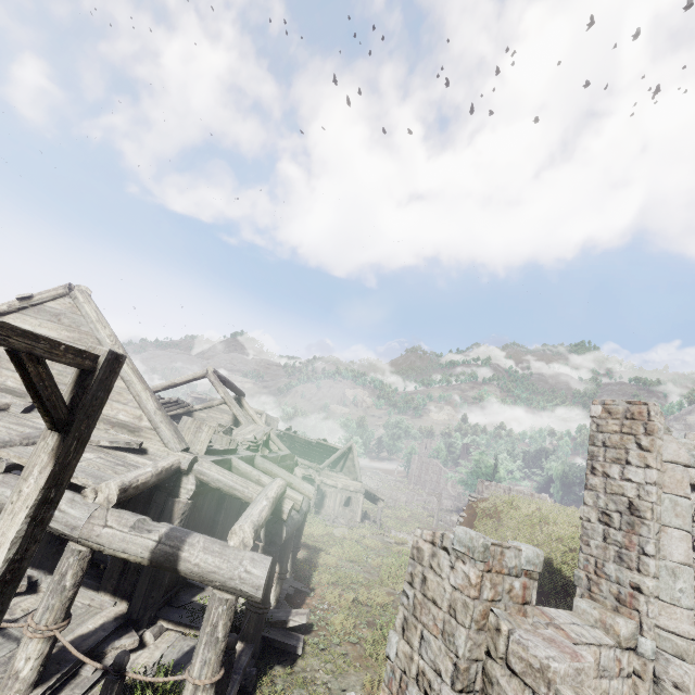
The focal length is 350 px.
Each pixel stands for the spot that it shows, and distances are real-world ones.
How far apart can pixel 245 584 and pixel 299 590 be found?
6431 millimetres

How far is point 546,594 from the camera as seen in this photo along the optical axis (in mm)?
11344

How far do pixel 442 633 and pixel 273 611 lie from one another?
5338 millimetres

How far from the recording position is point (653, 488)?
6.96 m

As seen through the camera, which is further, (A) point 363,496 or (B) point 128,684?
(A) point 363,496

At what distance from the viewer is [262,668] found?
6.96 metres

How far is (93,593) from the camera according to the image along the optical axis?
6.86 metres

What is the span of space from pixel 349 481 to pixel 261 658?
23.2 m

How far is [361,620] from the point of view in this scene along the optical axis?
357 inches

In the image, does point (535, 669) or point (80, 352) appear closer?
point (80, 352)

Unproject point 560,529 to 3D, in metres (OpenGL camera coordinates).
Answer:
(8.18, -6.97, -13.32)

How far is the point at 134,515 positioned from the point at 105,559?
4.39m

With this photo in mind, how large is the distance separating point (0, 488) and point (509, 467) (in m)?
50.5

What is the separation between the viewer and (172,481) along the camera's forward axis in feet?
24.8

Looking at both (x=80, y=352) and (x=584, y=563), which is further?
(x=584, y=563)

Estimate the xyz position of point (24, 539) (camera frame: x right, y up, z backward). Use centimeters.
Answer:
(-303, -180, -326)

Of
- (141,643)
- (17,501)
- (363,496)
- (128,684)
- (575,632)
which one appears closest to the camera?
(17,501)

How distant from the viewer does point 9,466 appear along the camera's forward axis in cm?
576

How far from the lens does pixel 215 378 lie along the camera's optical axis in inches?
701

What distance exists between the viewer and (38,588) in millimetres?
6844

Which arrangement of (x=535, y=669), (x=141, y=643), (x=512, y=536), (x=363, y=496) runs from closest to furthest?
(x=535, y=669)
(x=141, y=643)
(x=512, y=536)
(x=363, y=496)

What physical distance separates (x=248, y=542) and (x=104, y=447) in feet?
13.6

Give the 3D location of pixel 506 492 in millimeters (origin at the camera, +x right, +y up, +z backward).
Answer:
(14335, -13063, -31312)
